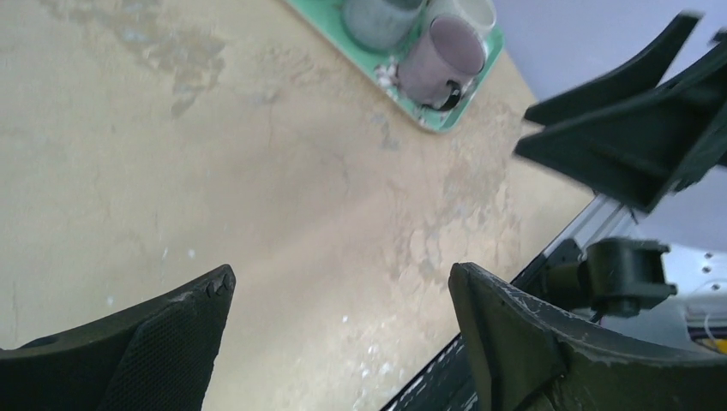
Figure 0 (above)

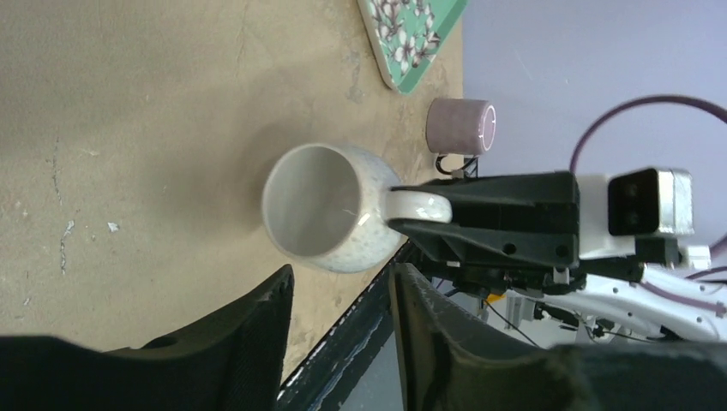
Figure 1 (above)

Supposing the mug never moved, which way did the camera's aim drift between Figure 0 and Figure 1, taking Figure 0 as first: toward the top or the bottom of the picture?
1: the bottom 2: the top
2
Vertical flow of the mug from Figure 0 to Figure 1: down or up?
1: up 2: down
2
